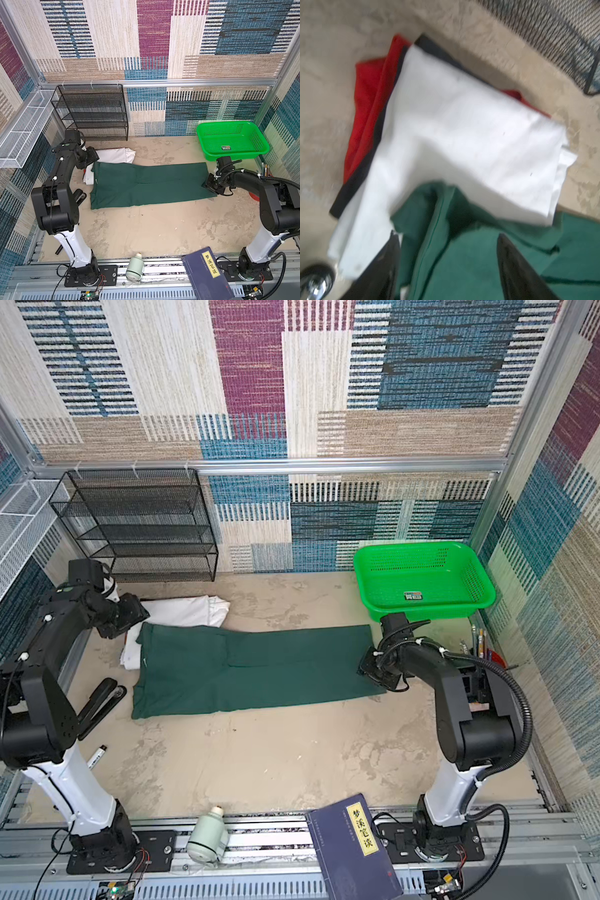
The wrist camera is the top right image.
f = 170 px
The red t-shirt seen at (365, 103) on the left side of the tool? yes
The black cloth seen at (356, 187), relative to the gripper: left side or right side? left
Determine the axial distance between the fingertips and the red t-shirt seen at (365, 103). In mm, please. 123 millimeters
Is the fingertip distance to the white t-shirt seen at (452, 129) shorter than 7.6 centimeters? no
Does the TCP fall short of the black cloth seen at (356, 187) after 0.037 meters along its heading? yes
